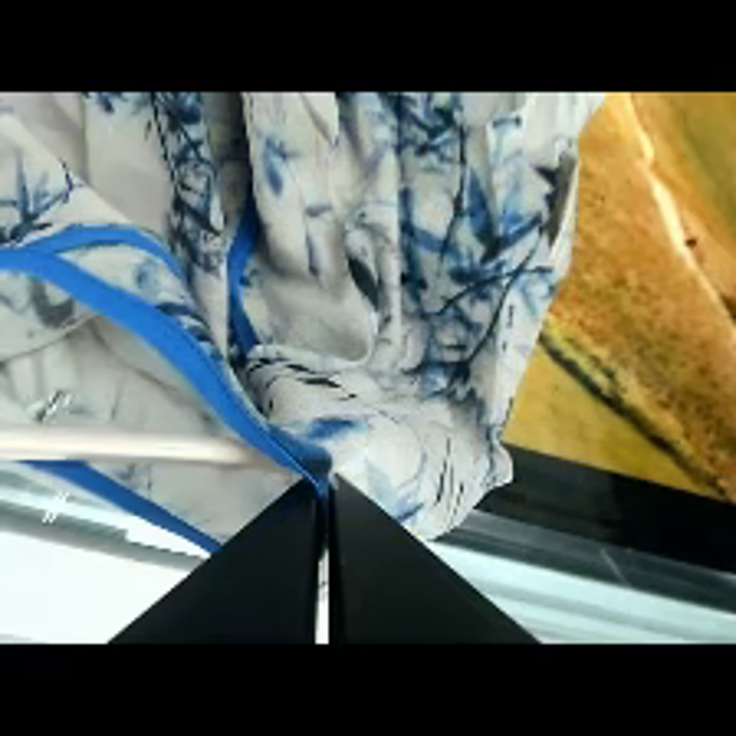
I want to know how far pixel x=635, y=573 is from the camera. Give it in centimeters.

54.8 centimeters

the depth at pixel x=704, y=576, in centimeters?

55.3 centimeters

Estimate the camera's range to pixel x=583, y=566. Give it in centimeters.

54.3 centimeters

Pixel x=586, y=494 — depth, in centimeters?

52.7 centimeters

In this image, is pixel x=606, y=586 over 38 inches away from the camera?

Nope

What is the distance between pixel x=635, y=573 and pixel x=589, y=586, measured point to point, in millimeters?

35 millimeters

